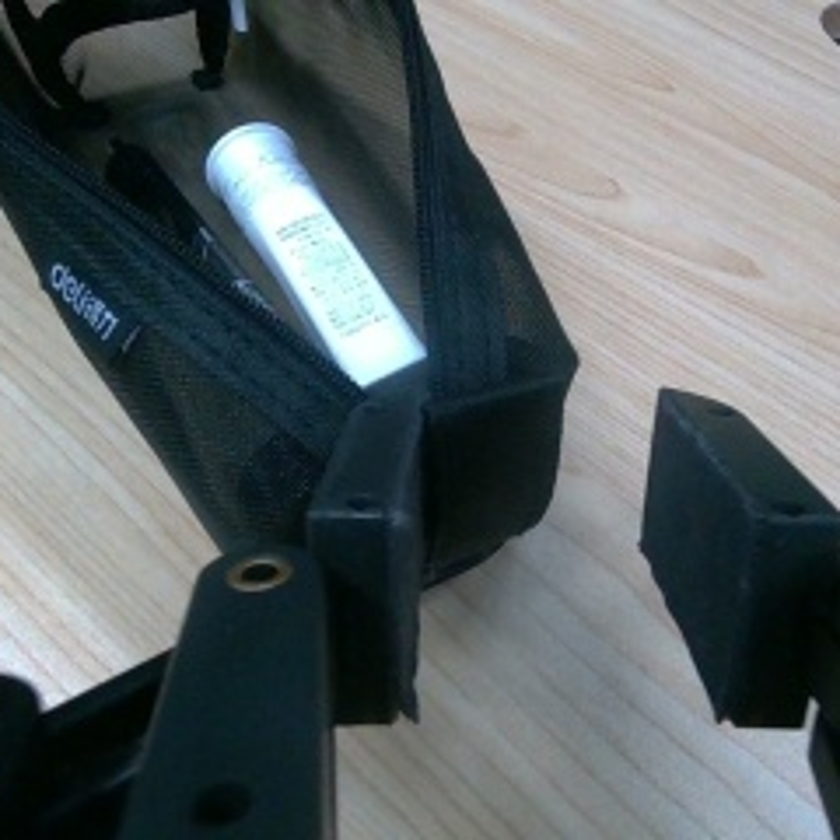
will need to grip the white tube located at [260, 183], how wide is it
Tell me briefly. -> Around 2.0 cm, I'd say.
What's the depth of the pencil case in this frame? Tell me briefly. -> About 24.7 cm from the camera.
